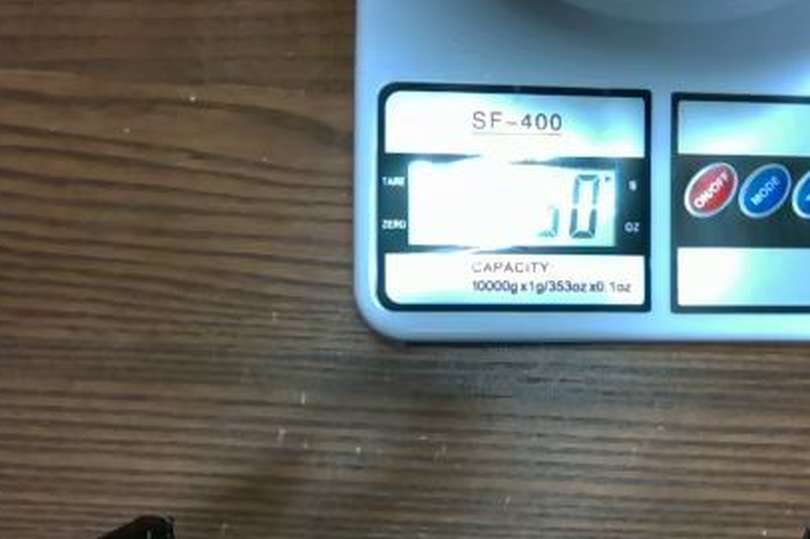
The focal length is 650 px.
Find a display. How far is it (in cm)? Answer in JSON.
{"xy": [488, 201], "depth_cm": 16.0}
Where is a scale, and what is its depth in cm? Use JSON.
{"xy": [647, 132], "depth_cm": 16.3}
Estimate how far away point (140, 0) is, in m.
0.177
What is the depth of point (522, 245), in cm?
16.1
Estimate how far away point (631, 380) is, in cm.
17.6
